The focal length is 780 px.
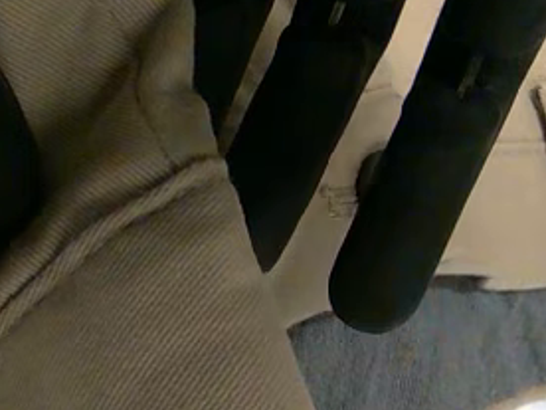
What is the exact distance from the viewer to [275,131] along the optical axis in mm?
147

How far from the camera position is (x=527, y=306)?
0.710 ft

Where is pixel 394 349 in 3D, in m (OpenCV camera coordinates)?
(0.027, 0.033, 0.182)

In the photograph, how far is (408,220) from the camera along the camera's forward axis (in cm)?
13.6

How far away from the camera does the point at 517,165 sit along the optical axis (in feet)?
0.800

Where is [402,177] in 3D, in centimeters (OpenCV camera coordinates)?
(2.1, -0.4, 13.7)

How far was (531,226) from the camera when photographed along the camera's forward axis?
233 millimetres

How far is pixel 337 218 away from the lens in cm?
19.3

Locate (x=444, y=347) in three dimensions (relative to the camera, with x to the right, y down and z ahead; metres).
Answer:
(0.040, 0.034, 0.192)

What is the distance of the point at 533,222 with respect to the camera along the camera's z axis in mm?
234

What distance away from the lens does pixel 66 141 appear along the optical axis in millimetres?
105

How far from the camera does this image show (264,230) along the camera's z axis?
0.148 metres
